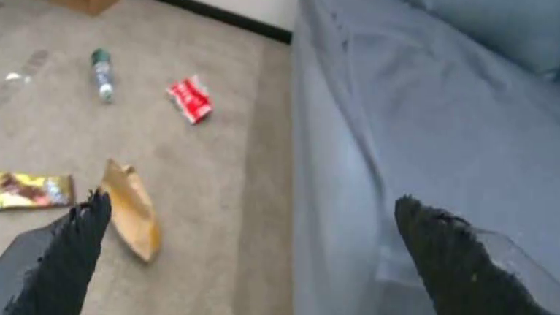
teleop here, will the red-and-white packet seen at (188,93) fit between the pads at 6 cm open? Yes or no?
No
Can you estimate how far the gold snack wrapper seen at (4,190) is from the brown paper seen at (135,221)?
About 25.3 cm
Tell me the distance from the viewpoint to the brown paper seen at (135,221).
About 65.0 cm
